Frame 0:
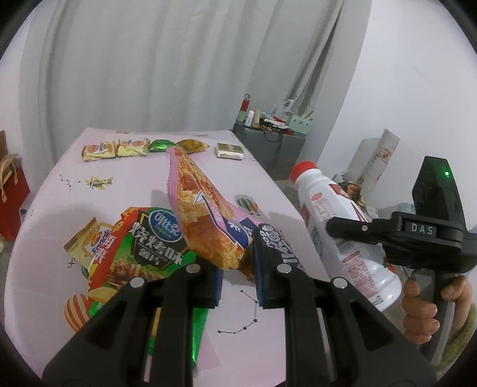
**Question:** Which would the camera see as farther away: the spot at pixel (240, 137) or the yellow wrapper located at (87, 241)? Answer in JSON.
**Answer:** {"estimate": "spot at pixel (240, 137)"}

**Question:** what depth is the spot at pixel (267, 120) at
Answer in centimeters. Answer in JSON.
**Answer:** {"estimate_cm": 122.7}

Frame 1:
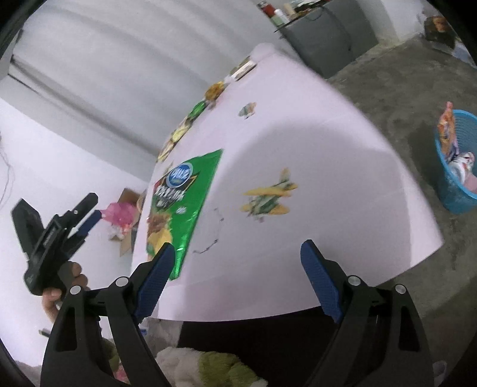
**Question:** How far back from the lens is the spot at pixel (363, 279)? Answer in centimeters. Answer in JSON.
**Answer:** {"estimate_cm": 9.8}

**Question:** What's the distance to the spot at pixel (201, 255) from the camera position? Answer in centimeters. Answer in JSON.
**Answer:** {"estimate_cm": 24.7}

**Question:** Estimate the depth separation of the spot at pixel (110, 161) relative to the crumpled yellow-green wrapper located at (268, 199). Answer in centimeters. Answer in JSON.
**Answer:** {"estimate_cm": 88.5}

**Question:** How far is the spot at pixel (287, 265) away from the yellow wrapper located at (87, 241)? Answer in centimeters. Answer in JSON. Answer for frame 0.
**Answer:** {"estimate_cm": 26.4}

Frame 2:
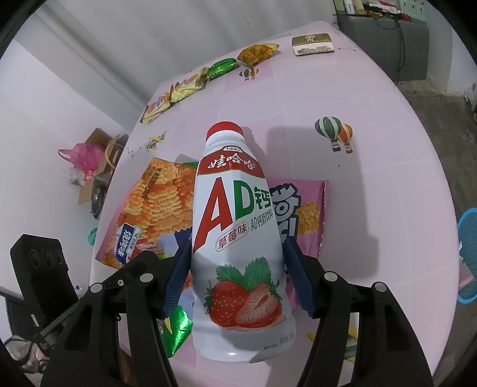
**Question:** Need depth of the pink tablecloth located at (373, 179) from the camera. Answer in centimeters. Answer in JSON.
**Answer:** {"estimate_cm": 12.8}

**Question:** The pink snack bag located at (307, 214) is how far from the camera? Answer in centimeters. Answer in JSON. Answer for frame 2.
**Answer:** {"estimate_cm": 13.4}

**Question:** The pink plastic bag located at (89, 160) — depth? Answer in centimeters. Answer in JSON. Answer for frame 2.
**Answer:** {"estimate_cm": 88.8}

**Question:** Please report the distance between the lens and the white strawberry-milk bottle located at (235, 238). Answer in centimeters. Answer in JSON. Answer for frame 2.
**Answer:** {"estimate_cm": 9.4}

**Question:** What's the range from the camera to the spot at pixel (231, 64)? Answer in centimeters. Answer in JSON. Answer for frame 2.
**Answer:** {"estimate_cm": 29.2}

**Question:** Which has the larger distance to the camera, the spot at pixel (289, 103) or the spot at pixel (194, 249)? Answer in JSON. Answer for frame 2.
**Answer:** {"estimate": "spot at pixel (289, 103)"}

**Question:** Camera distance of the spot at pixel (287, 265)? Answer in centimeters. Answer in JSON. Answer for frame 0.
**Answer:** {"estimate_cm": 8.0}

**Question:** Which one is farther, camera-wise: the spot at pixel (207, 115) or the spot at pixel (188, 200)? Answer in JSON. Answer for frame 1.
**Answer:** {"estimate": "spot at pixel (207, 115)"}

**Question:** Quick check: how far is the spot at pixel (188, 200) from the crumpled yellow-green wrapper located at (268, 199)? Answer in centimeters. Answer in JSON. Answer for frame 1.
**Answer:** {"estimate_cm": 15.6}

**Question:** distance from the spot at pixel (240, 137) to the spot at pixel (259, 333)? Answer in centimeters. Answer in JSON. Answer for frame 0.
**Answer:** {"estimate_cm": 106.4}

